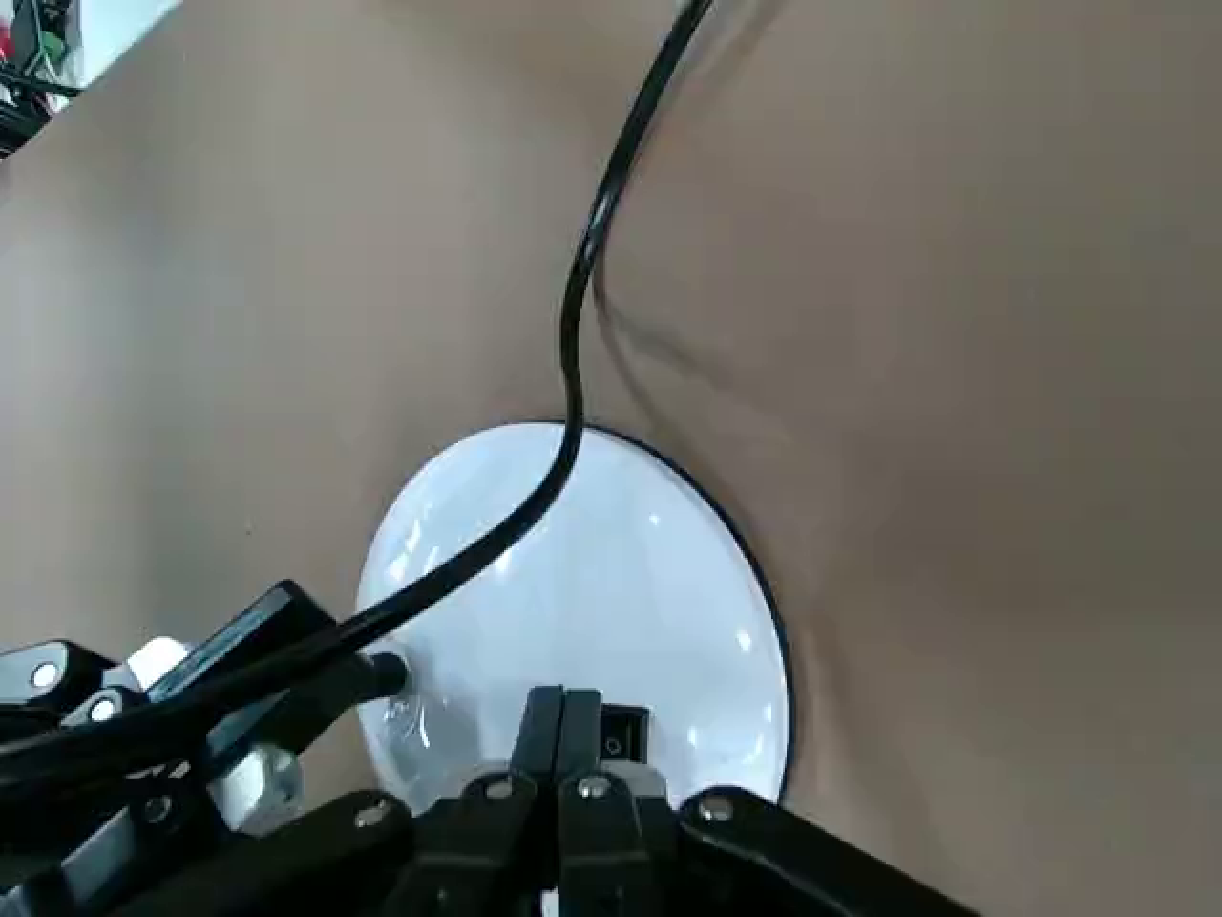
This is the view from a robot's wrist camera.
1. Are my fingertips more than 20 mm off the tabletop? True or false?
True
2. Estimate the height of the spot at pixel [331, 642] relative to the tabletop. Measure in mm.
87 mm
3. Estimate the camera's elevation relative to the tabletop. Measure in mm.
172 mm
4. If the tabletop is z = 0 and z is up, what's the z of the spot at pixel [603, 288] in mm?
0 mm
